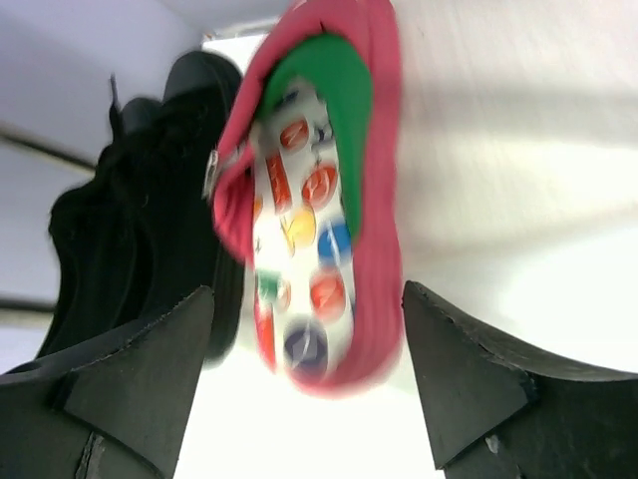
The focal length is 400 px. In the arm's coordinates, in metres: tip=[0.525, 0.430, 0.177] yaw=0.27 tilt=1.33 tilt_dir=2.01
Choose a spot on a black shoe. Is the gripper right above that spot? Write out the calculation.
Black shoe: at (158, 180)
Where the gripper would land: (355, 311)
Error right in the picture ≈ -0.136 m
Error up in the picture ≈ 0.104 m
Picture right, in the arm's axes = (cos(yaw), sin(yaw)) = (cos(0.27), sin(0.27)) = (0.964, 0.267)
Picture up, in the arm's axes = (-sin(yaw), cos(yaw)) = (-0.267, 0.964)
Move = error right × picture right + error up × picture up = -0.136 × (0.964, 0.267) + 0.104 × (-0.267, 0.964) = (-0.159, 0.064) m
New position = tip + move = (0.525, 0.430) + (-0.159, 0.064) = (0.366, 0.494) m
Distance to move = √((-0.159)² + 0.064²) = 0.171 m
Lined up (within 0.02 m)? 0.171 ≥ 0.02, so no
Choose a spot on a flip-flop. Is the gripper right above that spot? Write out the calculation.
Flip-flop: at (324, 74)
Where the gripper would land: (355, 311)
Error right in the picture ≈ 0.015 m (measured in the arm's xy plane; from this camera angle, the point appears left of the landing spot)
Error up in the picture ≈ 0.092 m
Picture right, in the arm's axes = (cos(yaw), sin(yaw)) = (cos(0.27), sin(0.27)) = (0.964, 0.267)
Picture up, in the arm's axes = (-sin(yaw), cos(yaw)) = (-0.267, 0.964)
Move = error right × picture right + error up × picture up = 0.015 × (0.964, 0.267) + 0.092 × (-0.267, 0.964) = (-0.010, 0.093) m
New position = tip + move = (0.525, 0.430) + (-0.010, 0.093) = (0.515, 0.523) m
Distance to move = √((-0.010)² + 0.093²) = 0.094 m
Lined up (within 0.02 m)? 0.094 ≥ 0.02, so no
